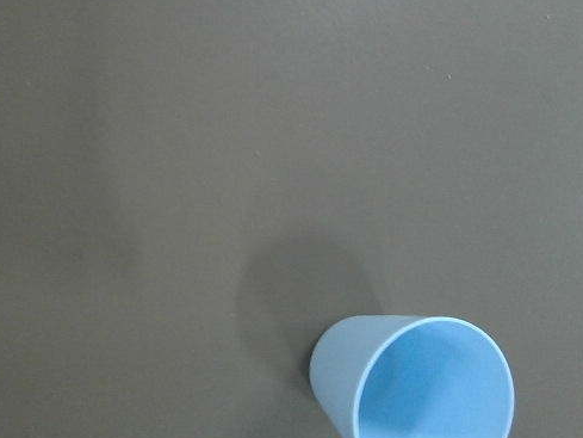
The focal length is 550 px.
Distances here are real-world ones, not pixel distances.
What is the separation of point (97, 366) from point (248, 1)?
205mm

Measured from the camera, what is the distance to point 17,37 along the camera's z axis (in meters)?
0.264

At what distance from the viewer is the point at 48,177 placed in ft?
0.874

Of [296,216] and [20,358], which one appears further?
[296,216]

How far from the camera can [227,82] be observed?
29.5 centimetres

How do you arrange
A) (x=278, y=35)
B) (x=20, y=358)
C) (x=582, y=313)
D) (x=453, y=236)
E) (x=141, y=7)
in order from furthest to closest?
(x=582, y=313), (x=453, y=236), (x=278, y=35), (x=141, y=7), (x=20, y=358)

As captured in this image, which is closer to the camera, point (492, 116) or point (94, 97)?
point (94, 97)

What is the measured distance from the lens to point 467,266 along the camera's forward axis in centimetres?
33.7

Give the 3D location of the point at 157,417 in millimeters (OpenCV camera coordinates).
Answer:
(-67, 99, 278)

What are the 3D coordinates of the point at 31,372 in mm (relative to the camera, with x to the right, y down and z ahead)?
(-122, 72, 260)

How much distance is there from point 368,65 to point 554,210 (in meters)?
0.156

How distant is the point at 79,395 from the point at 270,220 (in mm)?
128

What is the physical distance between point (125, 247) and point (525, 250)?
242mm

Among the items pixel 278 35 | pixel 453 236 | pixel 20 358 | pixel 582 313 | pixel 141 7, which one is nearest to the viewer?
pixel 20 358

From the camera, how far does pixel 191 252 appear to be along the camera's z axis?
11.26 inches

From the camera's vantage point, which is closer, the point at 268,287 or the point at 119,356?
the point at 119,356

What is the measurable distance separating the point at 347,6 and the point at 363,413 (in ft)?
0.749

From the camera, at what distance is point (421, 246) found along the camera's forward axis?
328 millimetres

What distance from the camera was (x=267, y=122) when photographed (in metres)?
0.302

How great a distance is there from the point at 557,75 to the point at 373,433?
0.840 feet

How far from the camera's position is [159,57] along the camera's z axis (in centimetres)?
28.5

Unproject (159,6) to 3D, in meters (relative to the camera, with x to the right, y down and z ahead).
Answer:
(-0.068, -0.110, 0.286)

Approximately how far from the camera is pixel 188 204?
286 mm
